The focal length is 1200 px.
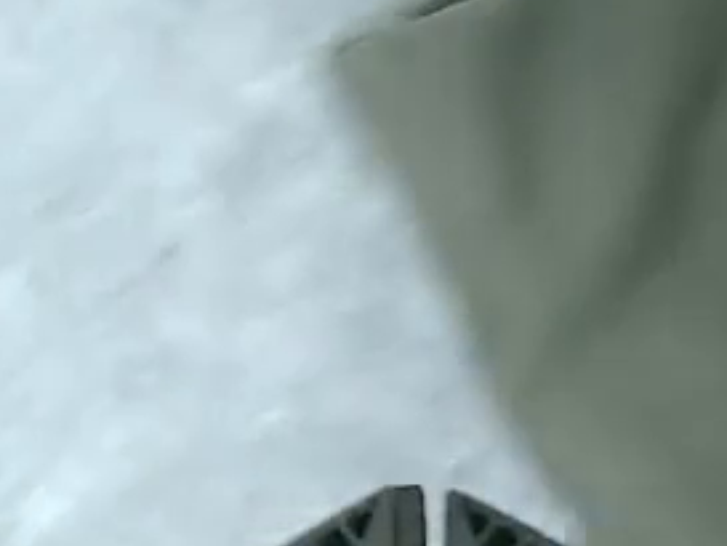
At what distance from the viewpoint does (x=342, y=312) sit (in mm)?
293

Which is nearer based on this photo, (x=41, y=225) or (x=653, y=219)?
(x=653, y=219)

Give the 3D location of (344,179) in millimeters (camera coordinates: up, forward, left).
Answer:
(23, 295, 4)

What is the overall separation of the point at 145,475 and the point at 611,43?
0.155 meters

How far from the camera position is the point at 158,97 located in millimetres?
308

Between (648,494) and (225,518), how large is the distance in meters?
0.103

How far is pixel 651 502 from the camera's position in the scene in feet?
0.892

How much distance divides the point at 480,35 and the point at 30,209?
12.2 centimetres

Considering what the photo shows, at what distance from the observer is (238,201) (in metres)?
0.302

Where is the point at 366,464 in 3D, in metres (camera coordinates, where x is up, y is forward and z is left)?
(-0.046, 0.289, -0.001)

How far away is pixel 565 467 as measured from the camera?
277 millimetres

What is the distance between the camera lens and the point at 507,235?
0.932 feet

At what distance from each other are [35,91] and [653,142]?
0.155 metres

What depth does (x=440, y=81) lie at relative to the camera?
0.290 metres

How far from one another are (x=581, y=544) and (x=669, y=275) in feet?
0.218

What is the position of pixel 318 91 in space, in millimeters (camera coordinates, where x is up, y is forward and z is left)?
(44, 298, 11)

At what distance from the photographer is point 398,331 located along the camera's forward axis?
289 millimetres

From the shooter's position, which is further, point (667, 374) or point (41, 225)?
point (41, 225)

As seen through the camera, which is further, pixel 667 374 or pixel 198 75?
pixel 198 75

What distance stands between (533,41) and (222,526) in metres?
0.140

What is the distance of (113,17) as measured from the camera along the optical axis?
31.2 centimetres
